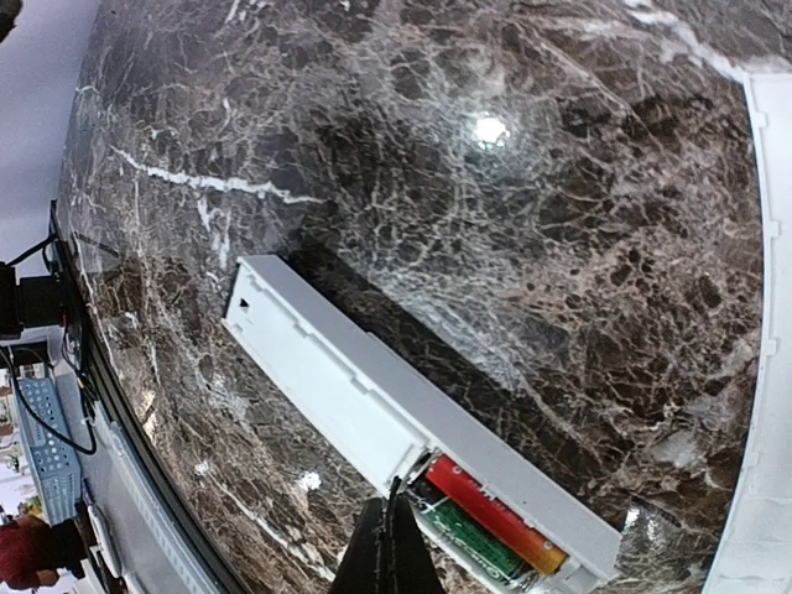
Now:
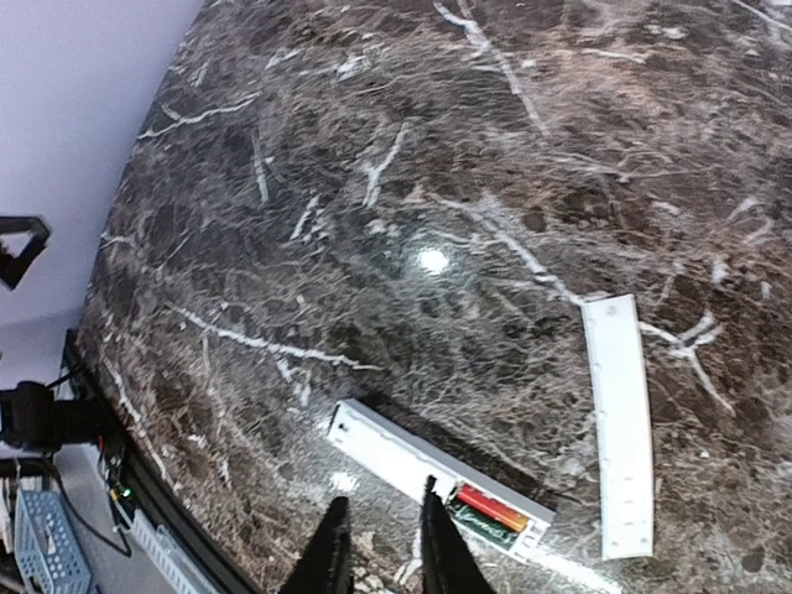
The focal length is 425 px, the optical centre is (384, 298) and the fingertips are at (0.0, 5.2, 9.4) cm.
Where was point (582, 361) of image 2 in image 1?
[738, 208]
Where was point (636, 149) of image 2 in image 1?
out of view
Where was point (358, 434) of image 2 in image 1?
[263, 320]
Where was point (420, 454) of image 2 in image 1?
[358, 376]
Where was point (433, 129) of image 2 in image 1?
out of view
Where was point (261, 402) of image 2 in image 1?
[181, 264]
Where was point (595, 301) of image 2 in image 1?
[766, 76]
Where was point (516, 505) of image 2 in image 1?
[545, 524]
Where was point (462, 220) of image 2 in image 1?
out of view
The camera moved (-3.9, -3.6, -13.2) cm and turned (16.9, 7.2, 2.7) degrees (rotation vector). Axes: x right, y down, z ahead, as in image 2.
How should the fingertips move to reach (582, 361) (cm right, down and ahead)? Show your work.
Same point in image 1: (738, 208)
Lens distortion: too large to triangulate
Depth by eye ~ 21.7 cm
Right of the camera ~ 11.0 cm
Down from the camera ~ 3.6 cm
From the fingertips = (right, down, depth) - fingertips = (11.0, 3.6, 21.7) - (0.0, 5.2, 9.4) = (11.0, -1.6, 12.3) cm
Between the fingers? no
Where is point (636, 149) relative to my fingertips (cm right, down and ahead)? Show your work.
Same point in image 1: out of view, so can't triangulate
Depth by eye ~ 21.2 cm
Right of the camera ~ 15.1 cm
Down from the camera ~ -8.9 cm
From the fingertips = (right, down, depth) - fingertips = (15.1, -8.9, 21.2) - (0.0, 5.2, 9.4) = (15.1, -14.1, 11.8) cm
Between the fingers? no
